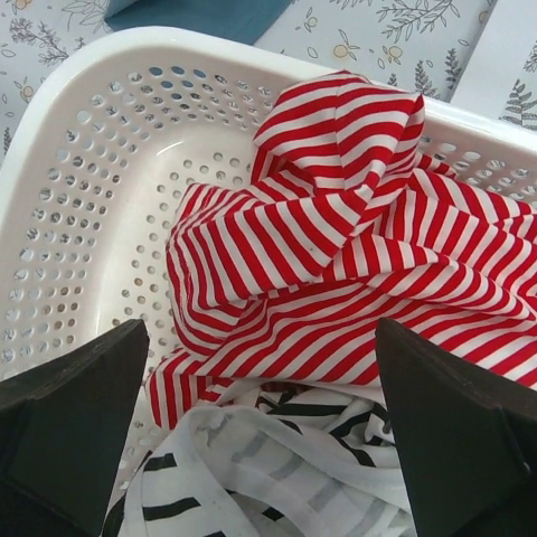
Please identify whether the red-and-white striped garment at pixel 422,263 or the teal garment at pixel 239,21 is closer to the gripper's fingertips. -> The red-and-white striped garment.
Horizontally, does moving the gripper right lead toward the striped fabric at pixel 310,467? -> Yes.
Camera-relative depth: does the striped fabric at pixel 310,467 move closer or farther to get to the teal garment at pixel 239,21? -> Farther.
